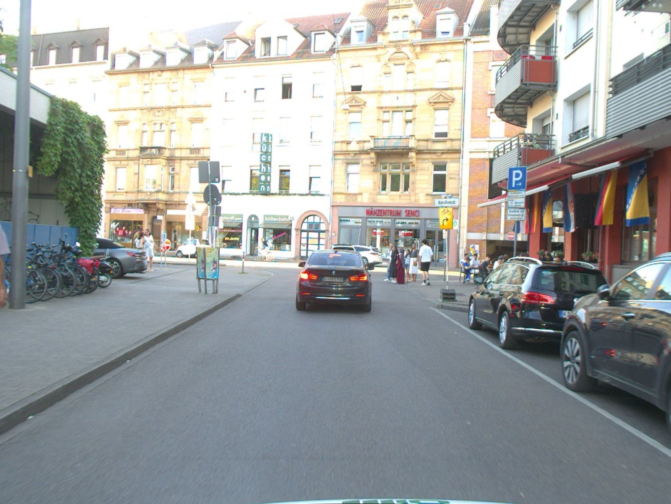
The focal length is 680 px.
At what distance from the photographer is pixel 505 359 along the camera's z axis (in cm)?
988

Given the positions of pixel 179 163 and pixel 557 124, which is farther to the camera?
pixel 179 163

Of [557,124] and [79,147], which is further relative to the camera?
[557,124]

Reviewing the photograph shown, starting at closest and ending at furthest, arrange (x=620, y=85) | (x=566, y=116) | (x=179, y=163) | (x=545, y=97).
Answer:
(x=620, y=85), (x=566, y=116), (x=545, y=97), (x=179, y=163)

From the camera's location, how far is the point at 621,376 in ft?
22.9

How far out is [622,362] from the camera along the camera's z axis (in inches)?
270

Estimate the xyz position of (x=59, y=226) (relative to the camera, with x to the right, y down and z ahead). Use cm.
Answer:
(-881, -78, 2198)

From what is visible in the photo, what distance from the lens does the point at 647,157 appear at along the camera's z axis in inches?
625

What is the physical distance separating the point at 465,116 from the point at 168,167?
27.3m

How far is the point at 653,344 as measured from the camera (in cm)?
624

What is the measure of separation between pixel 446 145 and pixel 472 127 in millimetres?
2352

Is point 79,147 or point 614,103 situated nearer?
point 614,103

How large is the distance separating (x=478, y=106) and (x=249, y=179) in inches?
801

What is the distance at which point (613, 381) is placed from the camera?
7167 millimetres

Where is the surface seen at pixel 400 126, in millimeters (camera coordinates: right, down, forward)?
(5160, -9510, 53667)

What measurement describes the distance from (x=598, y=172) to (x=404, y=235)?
1406 inches

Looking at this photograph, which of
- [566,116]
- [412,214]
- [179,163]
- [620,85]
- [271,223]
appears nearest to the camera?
[620,85]

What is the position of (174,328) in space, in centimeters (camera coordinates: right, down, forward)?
(-273, 124, 1165)

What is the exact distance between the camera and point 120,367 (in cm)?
865

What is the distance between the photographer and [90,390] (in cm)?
730

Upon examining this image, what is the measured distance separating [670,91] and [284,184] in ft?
153

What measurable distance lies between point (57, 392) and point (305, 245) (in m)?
50.1

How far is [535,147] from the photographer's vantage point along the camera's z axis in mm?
25300
